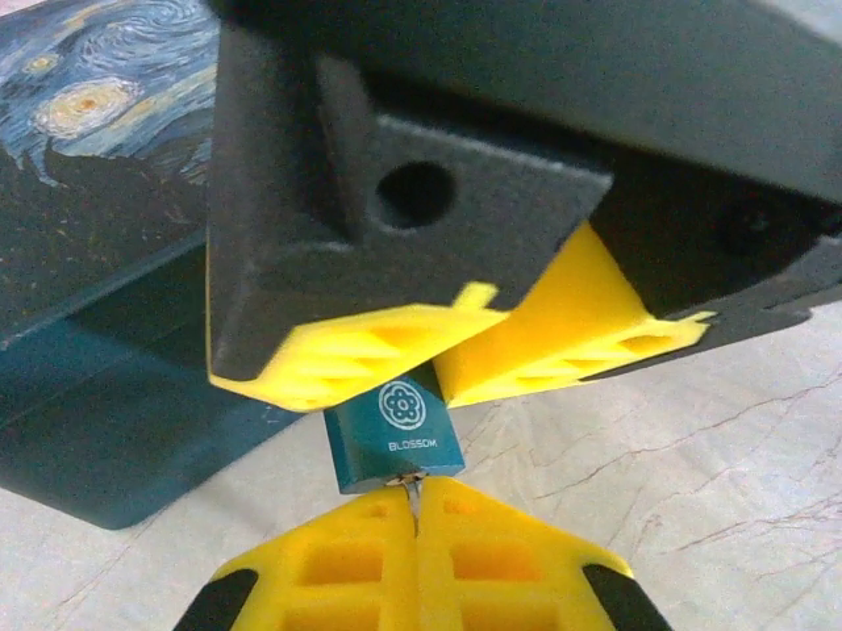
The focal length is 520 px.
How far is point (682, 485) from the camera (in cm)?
12.7
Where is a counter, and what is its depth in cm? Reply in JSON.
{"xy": [709, 447], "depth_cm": 13.2}
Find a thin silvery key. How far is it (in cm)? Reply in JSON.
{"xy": [412, 494], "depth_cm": 8.5}
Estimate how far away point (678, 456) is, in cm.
13.1
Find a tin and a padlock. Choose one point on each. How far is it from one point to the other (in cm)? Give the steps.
Tin: pixel (92, 143), depth ~ 10.9 cm
Padlock: pixel (395, 430), depth ~ 9.3 cm
Offset across the image ~ 8.7 cm
Depth offset = 10.9 - 9.3 = 1.6 cm
Distance = sqrt(offset across the image**2 + depth offset**2) = sqrt(8.7**2 + 1.6**2) = 8.8 cm
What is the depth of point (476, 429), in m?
0.142
